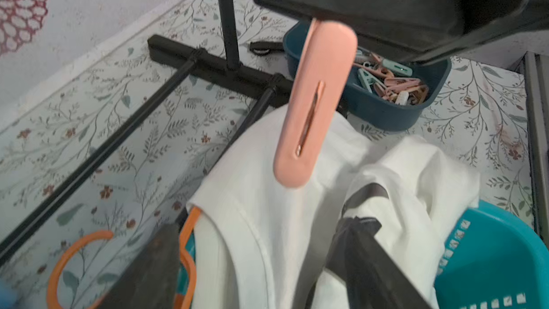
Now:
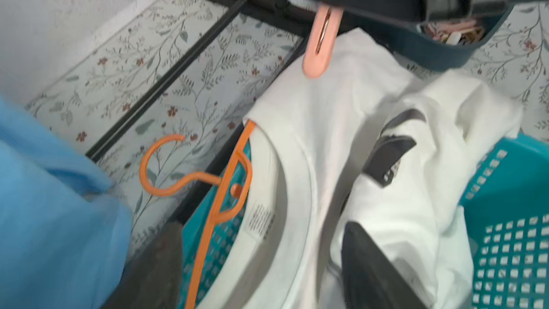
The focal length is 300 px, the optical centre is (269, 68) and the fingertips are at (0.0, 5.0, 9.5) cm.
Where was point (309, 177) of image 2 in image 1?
[264, 276]
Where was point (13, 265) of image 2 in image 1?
out of view
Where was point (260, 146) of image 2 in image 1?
[207, 238]
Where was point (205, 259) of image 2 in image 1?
out of view
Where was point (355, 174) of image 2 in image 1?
[317, 268]
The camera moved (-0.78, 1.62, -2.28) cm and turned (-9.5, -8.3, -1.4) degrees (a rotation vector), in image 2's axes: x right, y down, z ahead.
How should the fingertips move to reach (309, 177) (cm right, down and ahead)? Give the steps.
In image 1: (264, 276)
Lens distortion: small, but non-square pixels can throw off triangulation
Depth by eye ≈ 26.7 cm
Right of the camera ≈ 3.6 cm
Down from the camera ≈ 9.1 cm
From the fingertips = (right, down, depth) − fingertips = (3.6, 9.1, 26.7) − (0.0, 5.0, 9.5) = (3.6, 4.1, 17.2) cm
Is that point where the fingertips would close? no
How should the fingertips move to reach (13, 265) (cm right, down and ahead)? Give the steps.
In image 1: out of view, so can't triangulate
Depth by eye ≈ 23.7 cm
Right of the camera ≈ -20.2 cm
Down from the camera ≈ 14.7 cm
From the fingertips = (right, down, depth) − fingertips = (-20.2, 14.7, 23.7) − (0.0, 5.0, 9.5) = (-20.2, 9.7, 14.2) cm
Is that point where the fingertips would close? no
